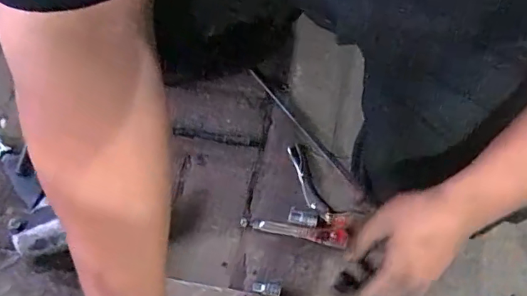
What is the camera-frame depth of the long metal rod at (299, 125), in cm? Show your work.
Edge pixels: (248, 69), (363, 195)
True size across the view ≈ 25.0 cm
Size in pixels = √((363 - 248)² + (195 - 69)²) = 171 px
Focal length ≈ 500 px
Distance = focal length · true size / size in pixels = 500 · 25.0 / 171 = 73.1 cm
